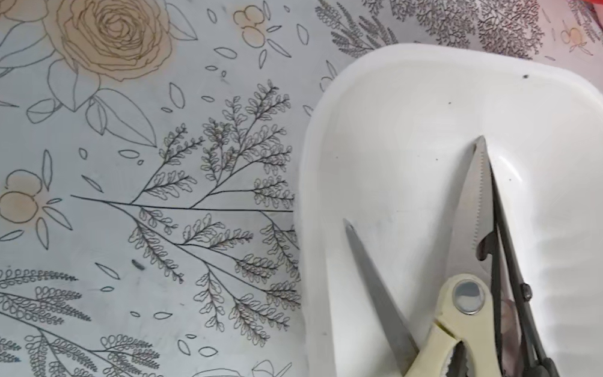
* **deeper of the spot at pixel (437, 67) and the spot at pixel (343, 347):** The spot at pixel (343, 347).
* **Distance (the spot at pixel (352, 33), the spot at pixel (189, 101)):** 8.1 cm.
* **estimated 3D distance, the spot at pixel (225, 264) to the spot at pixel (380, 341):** 7.5 cm.
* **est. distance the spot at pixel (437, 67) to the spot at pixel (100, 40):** 12.4 cm.
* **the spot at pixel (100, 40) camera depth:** 18.0 cm.
